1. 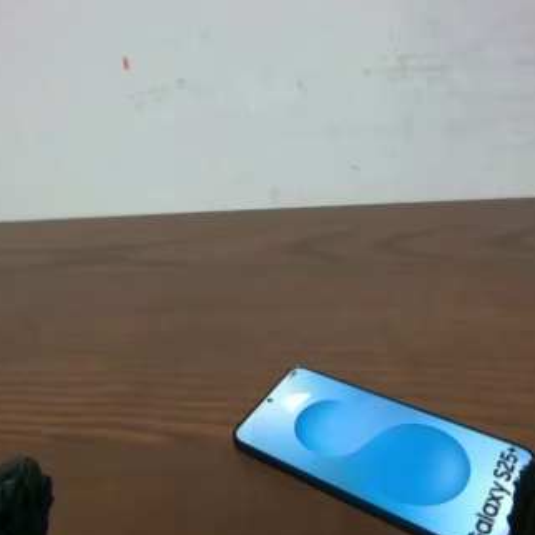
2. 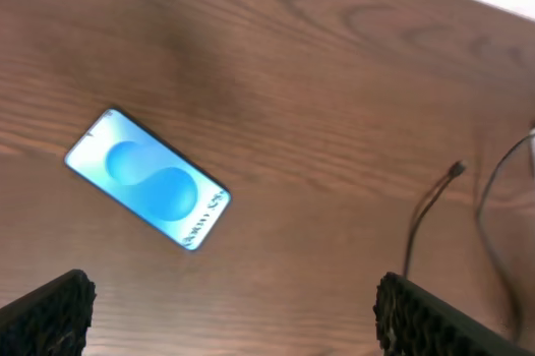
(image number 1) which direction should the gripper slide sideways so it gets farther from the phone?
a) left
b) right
a
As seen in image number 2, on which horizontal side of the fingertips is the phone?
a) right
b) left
b
